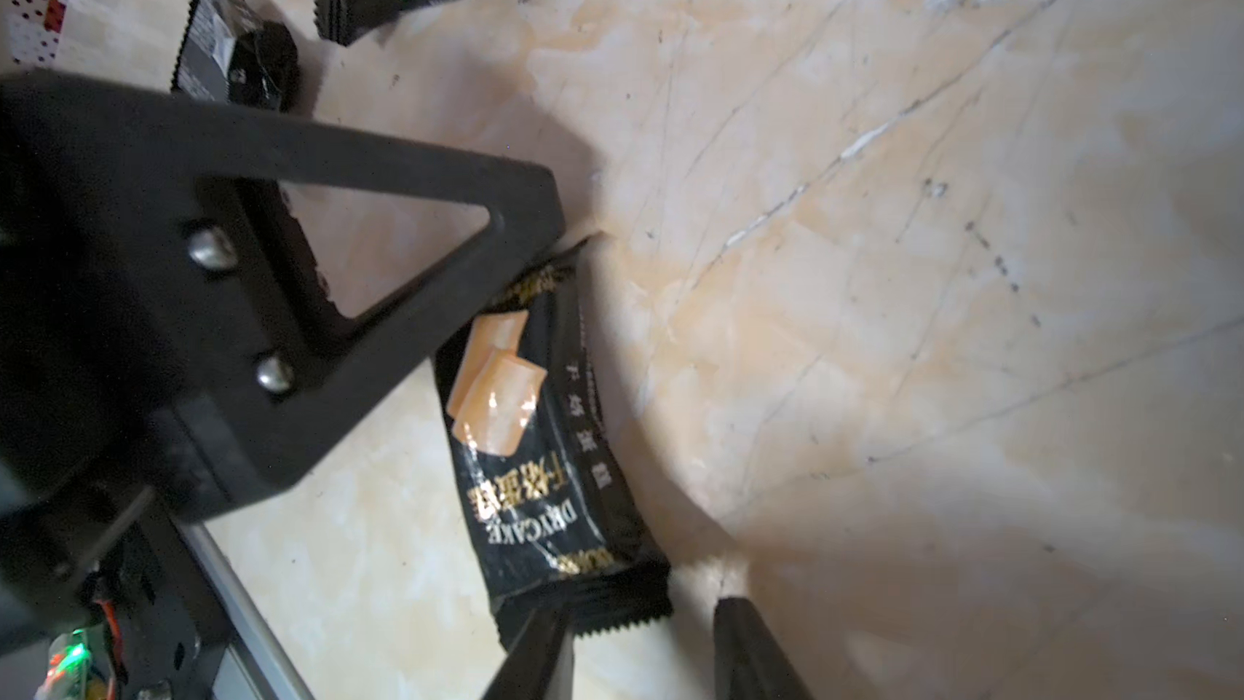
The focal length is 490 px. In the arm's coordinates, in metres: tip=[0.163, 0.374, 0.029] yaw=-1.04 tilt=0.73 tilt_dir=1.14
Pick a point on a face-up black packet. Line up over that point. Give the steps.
Face-up black packet: at (561, 537)
Spot straight below the gripper: (668, 614)
Gap right in the picture ≈ -0.020 m
Gap up in the picture ≈ 0.016 m
Picture right, in the arm's axes = (cos(yaw), sin(yaw)) = (cos(-1.04), sin(-1.04)) = (0.506, -0.862)
Picture up, in the arm's axes = (-sin(yaw), cos(yaw)) = (0.862, 0.506)
Move = gap right * picture right + gap up * picture up = -0.020 * (0.506, -0.862) + 0.016 * (0.862, 0.506) = (0.004, 0.025) m
New position = tip + move = (0.163, 0.374) + (0.004, 0.025) = (0.167, 0.399) m
Distance to move = sqrt(0.004^2 + 0.025^2) = 0.025 m
Lined up to begin with (within 0.02 m)? 0.025 >= 0.02, so no
